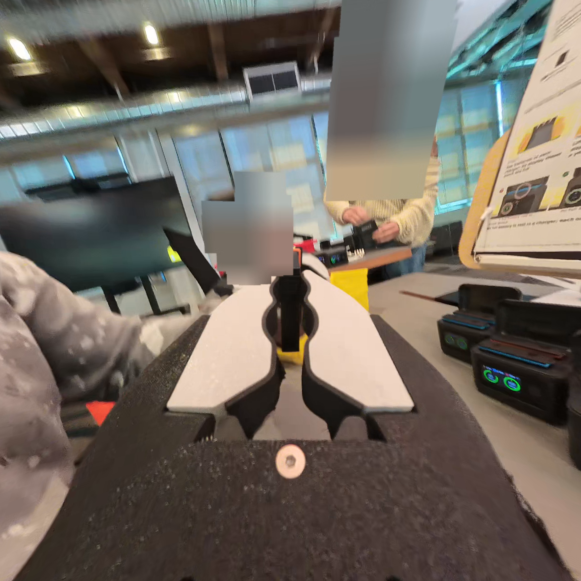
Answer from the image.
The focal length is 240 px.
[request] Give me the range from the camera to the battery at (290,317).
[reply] 0.13 m
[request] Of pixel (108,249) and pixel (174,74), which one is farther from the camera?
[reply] pixel (174,74)
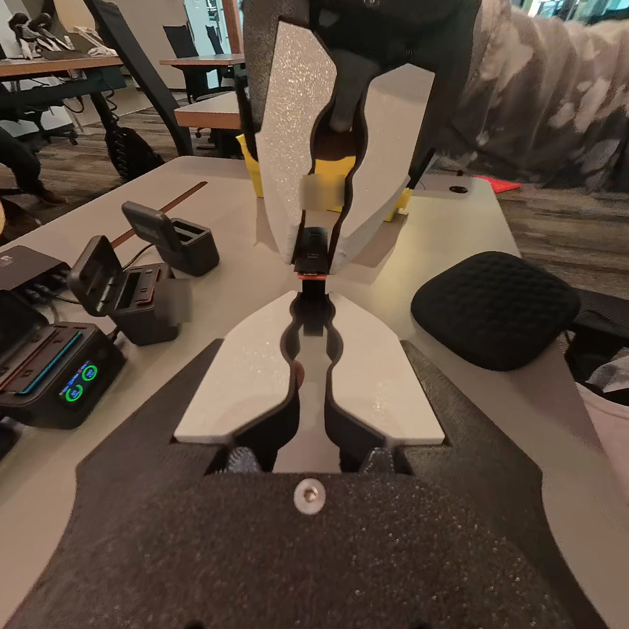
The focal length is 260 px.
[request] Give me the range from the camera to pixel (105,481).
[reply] 0.05 m
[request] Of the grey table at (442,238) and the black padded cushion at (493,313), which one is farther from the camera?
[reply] the grey table
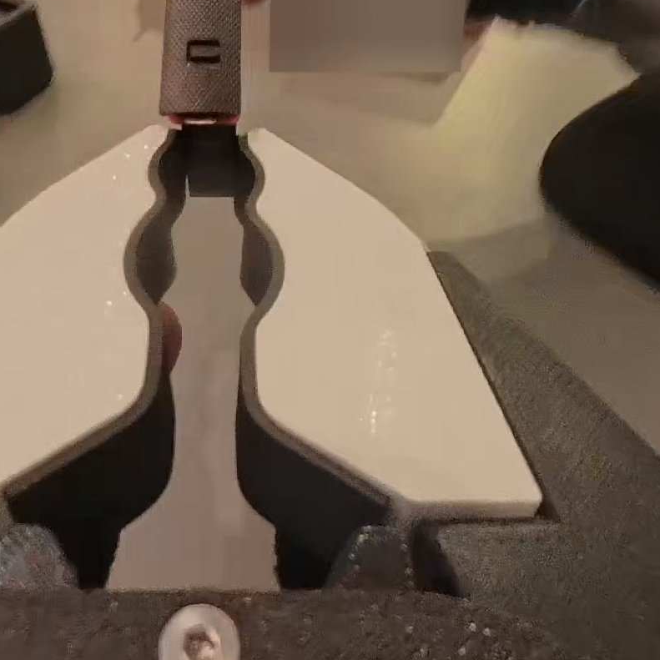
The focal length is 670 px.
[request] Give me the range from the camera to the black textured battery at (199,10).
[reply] 0.11 m
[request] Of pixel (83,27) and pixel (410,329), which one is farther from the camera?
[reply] pixel (83,27)
